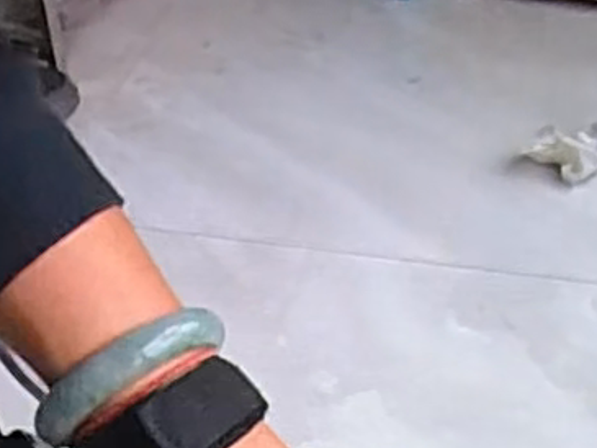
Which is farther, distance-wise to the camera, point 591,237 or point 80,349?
point 591,237

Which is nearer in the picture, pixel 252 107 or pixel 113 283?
pixel 113 283

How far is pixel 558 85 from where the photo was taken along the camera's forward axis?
1.068 m

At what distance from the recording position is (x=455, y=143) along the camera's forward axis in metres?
0.985

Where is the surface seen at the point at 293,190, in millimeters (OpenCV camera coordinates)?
(-3, -31, 943)

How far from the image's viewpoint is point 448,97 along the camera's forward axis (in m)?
1.055

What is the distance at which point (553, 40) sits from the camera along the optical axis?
1141mm

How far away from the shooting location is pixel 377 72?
1.092 m

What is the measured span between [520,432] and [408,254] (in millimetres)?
209

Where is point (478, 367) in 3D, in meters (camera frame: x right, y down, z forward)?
(0.136, 0.108, 0.733)

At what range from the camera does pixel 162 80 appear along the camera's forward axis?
110.4 centimetres

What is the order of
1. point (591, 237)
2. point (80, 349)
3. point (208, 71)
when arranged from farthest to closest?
point (208, 71)
point (591, 237)
point (80, 349)

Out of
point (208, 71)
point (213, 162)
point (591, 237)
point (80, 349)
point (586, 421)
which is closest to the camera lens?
point (80, 349)

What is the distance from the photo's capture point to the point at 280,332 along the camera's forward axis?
30.68 inches

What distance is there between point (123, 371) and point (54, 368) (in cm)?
2.1

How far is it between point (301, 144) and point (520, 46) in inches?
12.38

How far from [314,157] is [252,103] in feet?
0.362

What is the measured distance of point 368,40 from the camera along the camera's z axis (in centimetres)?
114.8

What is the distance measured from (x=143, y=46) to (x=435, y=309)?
1.744ft

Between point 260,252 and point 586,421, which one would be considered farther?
point 260,252

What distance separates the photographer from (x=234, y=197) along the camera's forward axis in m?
0.946

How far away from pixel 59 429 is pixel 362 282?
0.535m

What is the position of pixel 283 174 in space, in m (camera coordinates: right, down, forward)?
(-0.013, -0.047, 0.971)
